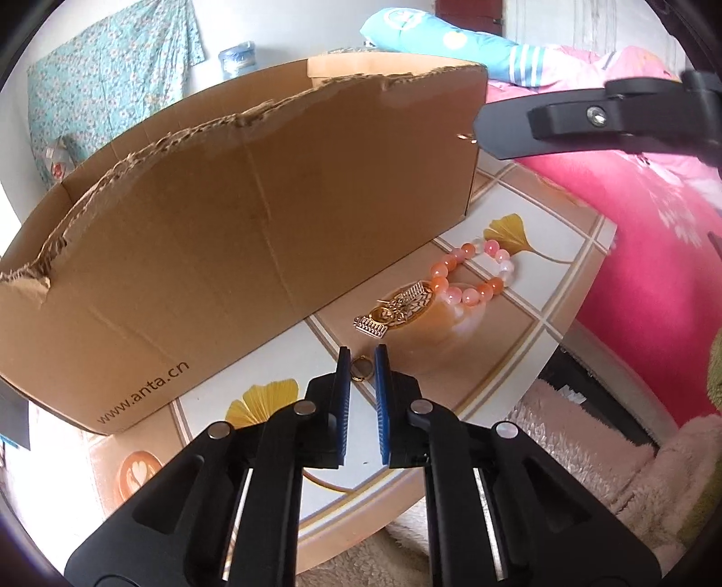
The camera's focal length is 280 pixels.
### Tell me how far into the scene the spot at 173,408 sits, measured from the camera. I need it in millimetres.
116 millimetres

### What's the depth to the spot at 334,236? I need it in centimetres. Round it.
12 centimetres

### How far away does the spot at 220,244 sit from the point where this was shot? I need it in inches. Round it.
3 inches

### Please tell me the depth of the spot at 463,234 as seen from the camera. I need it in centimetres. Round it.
18 centimetres

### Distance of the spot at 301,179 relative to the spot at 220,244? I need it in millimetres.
37 millimetres

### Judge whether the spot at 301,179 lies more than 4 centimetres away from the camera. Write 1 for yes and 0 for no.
1

